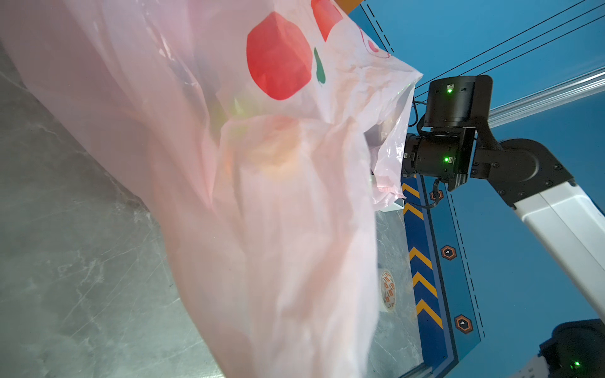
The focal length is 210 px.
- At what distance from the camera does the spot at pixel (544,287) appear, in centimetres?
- Around 56.6 centimetres.
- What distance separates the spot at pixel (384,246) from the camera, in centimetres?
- Somewhere near 61.8 centimetres.
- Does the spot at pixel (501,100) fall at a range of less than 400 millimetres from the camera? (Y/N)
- N
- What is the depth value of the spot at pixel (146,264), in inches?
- I'd estimate 8.4 inches.
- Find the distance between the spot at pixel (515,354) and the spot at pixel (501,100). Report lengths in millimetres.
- About 697 millimetres, straight-line.
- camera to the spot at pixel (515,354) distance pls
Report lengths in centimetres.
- It's roughly 56.3 centimetres from the lens.
